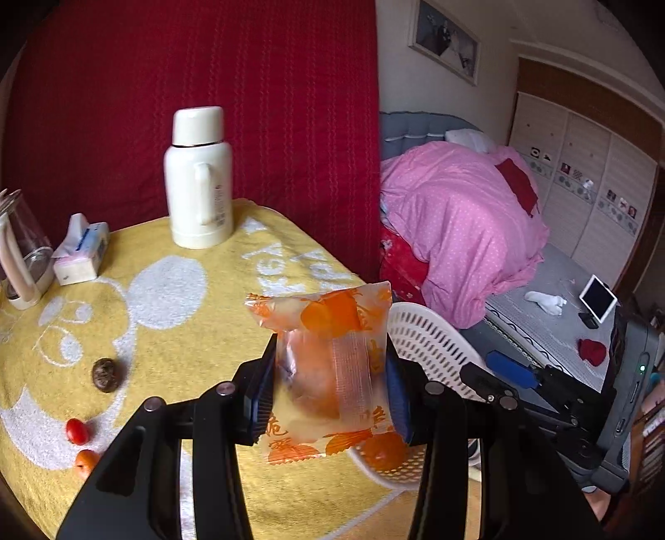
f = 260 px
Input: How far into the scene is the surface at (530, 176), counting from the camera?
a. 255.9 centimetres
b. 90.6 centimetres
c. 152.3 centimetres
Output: c
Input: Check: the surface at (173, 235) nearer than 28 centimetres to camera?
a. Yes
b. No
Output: b
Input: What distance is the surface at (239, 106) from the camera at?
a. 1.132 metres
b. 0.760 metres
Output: b
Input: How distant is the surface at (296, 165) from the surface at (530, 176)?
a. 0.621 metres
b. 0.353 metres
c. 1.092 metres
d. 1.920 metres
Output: d
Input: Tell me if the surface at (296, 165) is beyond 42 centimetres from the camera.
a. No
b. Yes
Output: b
